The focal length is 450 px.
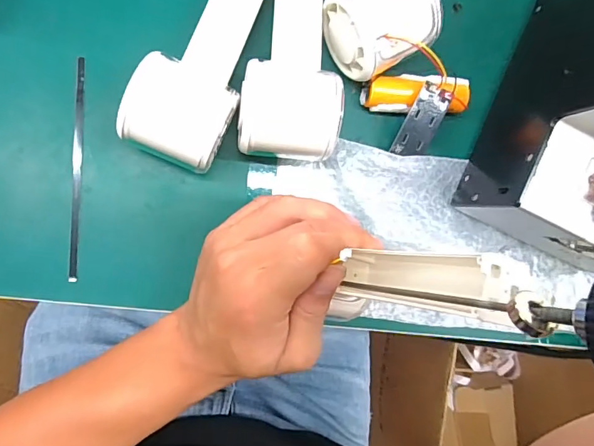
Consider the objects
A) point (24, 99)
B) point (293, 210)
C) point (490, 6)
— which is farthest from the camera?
point (490, 6)

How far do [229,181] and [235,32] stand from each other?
0.099m

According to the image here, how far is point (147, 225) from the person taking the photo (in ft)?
0.988

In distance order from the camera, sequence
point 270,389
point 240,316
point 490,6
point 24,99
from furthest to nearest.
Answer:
point 270,389
point 490,6
point 24,99
point 240,316

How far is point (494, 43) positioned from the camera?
338mm

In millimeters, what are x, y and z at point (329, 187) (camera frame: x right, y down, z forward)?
(22, -25, 318)

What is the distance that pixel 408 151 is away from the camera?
315 mm

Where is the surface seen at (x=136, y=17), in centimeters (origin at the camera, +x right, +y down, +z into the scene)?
(-11.1, -14.1, 29.4)

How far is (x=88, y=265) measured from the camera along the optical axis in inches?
11.57

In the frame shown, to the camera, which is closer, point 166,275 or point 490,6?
point 166,275

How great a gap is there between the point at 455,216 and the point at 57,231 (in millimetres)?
278

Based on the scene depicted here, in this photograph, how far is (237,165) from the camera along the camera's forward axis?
31.0 centimetres

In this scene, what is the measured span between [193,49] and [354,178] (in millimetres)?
135

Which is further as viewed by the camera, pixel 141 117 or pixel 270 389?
pixel 270 389

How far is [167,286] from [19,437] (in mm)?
117

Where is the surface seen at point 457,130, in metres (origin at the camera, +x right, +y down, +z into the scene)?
(0.119, -0.069, 0.339)

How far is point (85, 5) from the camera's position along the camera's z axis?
287mm

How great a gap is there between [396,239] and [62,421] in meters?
0.236

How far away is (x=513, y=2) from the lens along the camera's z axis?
0.338 meters

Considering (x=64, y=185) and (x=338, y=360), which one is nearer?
(x=64, y=185)

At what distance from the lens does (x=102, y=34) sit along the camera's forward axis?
29.0cm

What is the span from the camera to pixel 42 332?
429 millimetres

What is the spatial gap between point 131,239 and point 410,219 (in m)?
0.194
